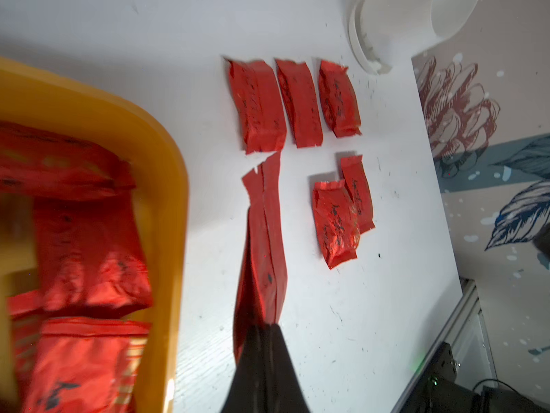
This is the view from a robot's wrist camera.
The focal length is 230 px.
is point (258, 388) more distant from the lens than point (132, 355)
Answer yes or no. No.
Looking at this photo, is point (529, 374) farther from the camera than point (70, 236)? Answer yes or no. Yes.
nearer the camera? point (272, 345) or point (127, 36) Point (272, 345).
the depth at point (410, 375)? About 40.6 centimetres.
distance from point (272, 345) to point (258, 388)? About 1.5 centimetres.
